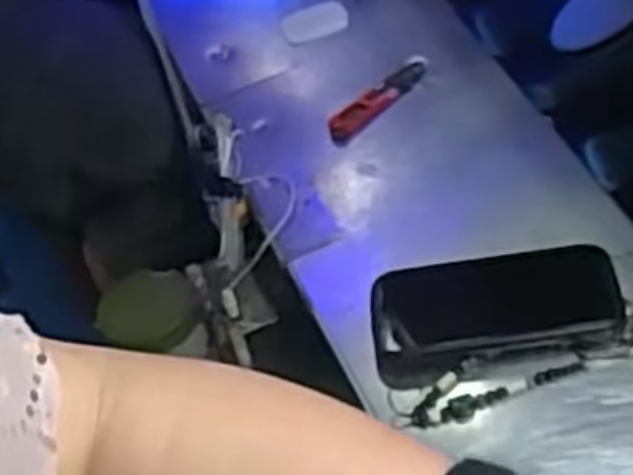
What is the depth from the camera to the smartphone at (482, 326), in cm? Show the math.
Edge pixels: (371, 337), (623, 294)
Physical size across the view ~ 17.2 cm
Size in pixels = sqrt((623 - 371)**2 + (337 - 294)**2) = 256 px
Focal length ~ 1090 px
Distance = focal length * physical size / size in pixels = 1090 * 17.2 / 256 = 73.2 cm
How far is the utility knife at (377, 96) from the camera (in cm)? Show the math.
Edge pixels: (330, 138), (425, 59)
Physical size across the view ~ 10.1 cm
Size in pixels = sqrt((425 - 330)**2 + (138 - 59)**2) = 124 px
Distance = focal length * physical size / size in pixels = 1090 * 10.1 / 124 = 88.8 cm
